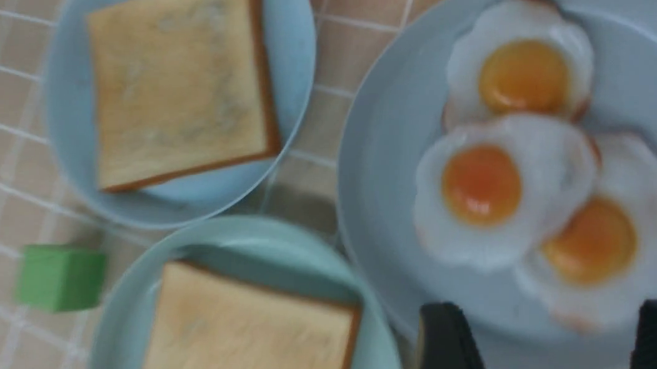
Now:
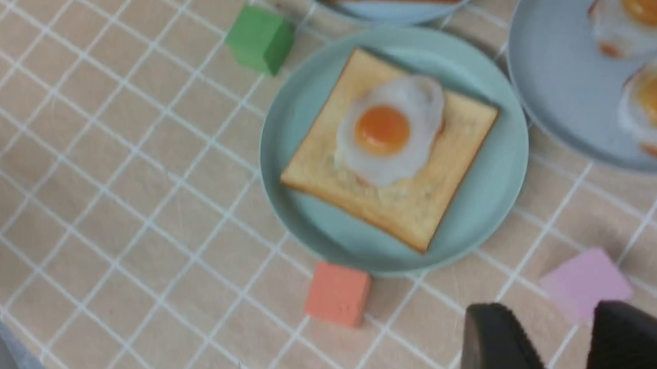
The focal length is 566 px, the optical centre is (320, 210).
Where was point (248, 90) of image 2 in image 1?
[73, 331]
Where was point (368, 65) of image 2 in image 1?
[187, 282]
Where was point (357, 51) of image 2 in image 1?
[170, 266]
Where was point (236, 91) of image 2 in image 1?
[61, 334]
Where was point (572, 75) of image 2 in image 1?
[441, 225]
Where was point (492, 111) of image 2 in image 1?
[347, 315]
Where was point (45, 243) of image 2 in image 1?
out of view
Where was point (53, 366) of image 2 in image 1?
out of view
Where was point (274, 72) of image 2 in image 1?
[92, 304]
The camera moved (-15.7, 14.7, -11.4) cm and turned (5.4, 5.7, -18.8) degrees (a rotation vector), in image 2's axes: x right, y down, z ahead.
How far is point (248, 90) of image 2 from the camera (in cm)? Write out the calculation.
In image 1: (73, 331)
Lens distortion: small
Corrected for the turn = (73, 331) rotated by (-5.4, -5.7, 18.8) degrees = (-39, 292)
Parallax in x = -39 − 248 = -287 px
Pixels from centre = -39 − 320 = -359 px
Depth = (focal length × move right − pixels from centre × move ahead) ÷ parallax = (566 × (-15.7) − (-359) × (-11.4)) ÷ (-287) = (-8886.2 − 4092.6) ÷ (-287) = -12978.8 ÷ (-287) = 45.2 cm
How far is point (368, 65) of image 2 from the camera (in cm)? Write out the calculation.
In image 1: (187, 282)
Lens distortion: small
Corrected for the turn = (187, 282) rotated by (-5.4, -5.7, 18.8) degrees = (99, 281)
Parallax in x = 99 − 368 = -269 px
Pixels from centre = 99 − 320 = -221 px
Depth = (focal length × move right − pixels from centre × move ahead) ÷ parallax = (566 × (-15.7) − (-221) × (-11.4)) ÷ (-269) = (-8886.2 − 2519.4) ÷ (-269) = -11405.6 ÷ (-269) = 42.4 cm
